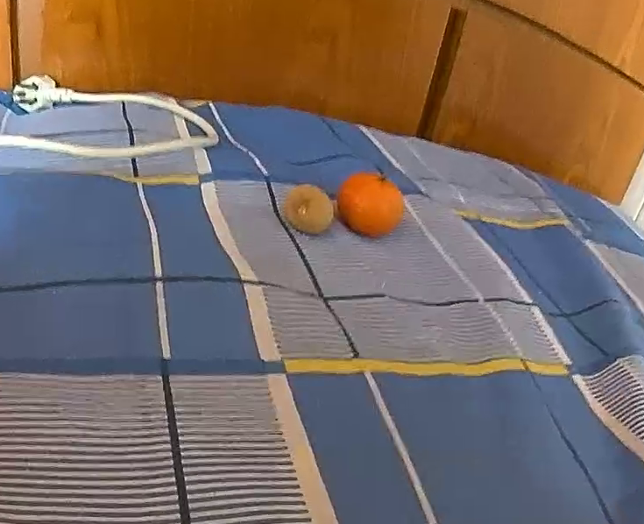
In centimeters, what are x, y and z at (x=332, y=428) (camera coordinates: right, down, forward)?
(0.4, 5.7, 18.0)

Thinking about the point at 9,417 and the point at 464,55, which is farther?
the point at 464,55

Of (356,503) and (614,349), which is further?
(614,349)

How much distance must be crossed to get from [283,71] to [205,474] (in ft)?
1.319

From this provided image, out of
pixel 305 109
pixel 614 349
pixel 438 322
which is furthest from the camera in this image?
pixel 305 109

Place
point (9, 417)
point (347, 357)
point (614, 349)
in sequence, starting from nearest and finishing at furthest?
1. point (9, 417)
2. point (347, 357)
3. point (614, 349)

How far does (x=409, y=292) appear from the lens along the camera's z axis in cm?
27.5

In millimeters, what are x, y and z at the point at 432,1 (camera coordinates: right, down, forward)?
(120, -259, 479)

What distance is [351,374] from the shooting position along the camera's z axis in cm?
20.8

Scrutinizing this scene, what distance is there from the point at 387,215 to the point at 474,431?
0.465 feet

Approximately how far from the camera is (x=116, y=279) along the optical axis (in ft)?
0.716

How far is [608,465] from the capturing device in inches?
8.13

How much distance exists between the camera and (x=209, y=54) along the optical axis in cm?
44.0

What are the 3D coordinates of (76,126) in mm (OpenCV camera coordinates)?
(-153, -98, 325)

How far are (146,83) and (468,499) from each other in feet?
1.324

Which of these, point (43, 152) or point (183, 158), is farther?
point (183, 158)

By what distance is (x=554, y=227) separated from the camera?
425 mm

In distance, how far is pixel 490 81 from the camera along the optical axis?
1.787 ft

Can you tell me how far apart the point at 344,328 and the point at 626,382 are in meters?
0.164

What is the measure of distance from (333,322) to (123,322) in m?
0.089

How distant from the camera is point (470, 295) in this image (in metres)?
0.291

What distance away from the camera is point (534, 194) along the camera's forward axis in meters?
0.485

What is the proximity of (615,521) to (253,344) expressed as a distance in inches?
6.52
